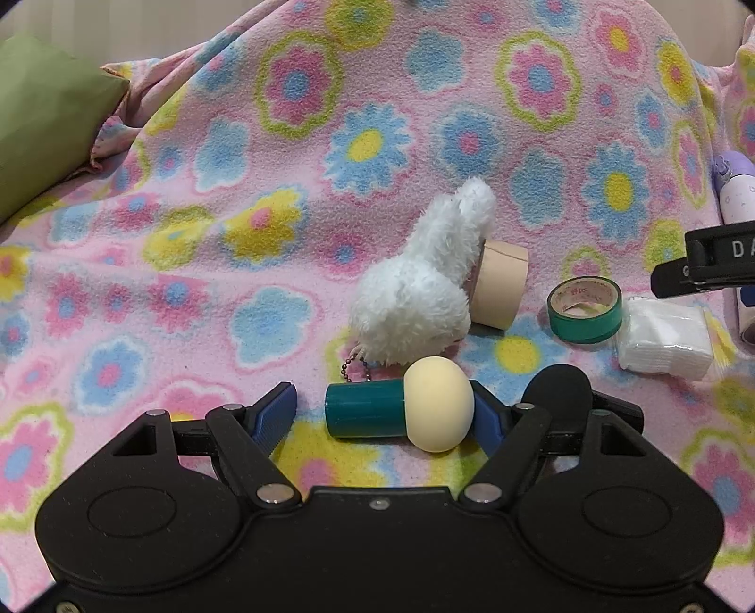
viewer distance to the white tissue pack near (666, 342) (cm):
14.5
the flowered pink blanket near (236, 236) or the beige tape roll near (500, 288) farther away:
flowered pink blanket
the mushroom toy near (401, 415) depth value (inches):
5.0
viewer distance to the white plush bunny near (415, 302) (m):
0.140
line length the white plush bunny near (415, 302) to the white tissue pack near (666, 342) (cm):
14.4
